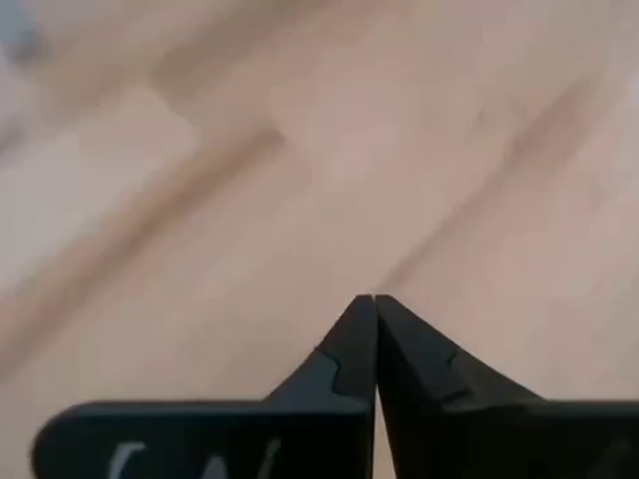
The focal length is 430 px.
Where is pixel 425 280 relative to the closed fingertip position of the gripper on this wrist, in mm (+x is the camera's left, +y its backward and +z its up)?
(-26, -56, 5)

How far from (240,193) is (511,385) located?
129 millimetres

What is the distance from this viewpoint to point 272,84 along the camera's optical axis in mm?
185

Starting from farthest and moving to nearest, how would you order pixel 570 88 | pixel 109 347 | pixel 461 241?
pixel 570 88 → pixel 461 241 → pixel 109 347

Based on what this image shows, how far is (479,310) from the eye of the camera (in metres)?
0.163

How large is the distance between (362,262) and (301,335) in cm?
3.6

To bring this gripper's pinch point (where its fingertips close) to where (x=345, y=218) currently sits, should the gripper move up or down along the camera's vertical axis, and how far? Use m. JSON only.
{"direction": "up", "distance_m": 0.028}

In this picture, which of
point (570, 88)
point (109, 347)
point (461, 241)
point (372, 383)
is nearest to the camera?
point (372, 383)

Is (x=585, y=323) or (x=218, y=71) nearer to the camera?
(x=585, y=323)

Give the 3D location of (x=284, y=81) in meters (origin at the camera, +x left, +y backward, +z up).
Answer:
(0.015, -0.186, 0.068)

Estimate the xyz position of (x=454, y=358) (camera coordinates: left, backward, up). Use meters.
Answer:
(-0.022, -0.069, -0.020)

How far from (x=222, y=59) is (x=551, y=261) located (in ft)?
0.531

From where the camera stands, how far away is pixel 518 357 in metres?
0.159

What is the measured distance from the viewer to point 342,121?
0.599 feet

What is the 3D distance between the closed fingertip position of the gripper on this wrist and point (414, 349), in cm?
3.5

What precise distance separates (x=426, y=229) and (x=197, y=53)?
12.2cm

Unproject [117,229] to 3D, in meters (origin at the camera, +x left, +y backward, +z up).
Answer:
(0.074, -0.162, 0.004)

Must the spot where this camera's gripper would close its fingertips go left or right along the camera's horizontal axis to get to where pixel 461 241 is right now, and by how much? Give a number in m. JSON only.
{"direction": "right", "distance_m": 0.042}

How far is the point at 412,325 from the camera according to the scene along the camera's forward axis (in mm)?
85

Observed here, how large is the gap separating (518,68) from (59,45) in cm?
20.2

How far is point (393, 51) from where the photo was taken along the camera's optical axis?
195 millimetres

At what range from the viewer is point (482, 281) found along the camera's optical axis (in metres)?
0.166

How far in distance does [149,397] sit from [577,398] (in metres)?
0.154

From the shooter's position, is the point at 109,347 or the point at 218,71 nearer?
the point at 109,347

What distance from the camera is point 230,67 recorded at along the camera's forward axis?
186 millimetres

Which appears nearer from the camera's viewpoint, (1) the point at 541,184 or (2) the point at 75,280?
(2) the point at 75,280

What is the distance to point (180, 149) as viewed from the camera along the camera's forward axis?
17.3 centimetres
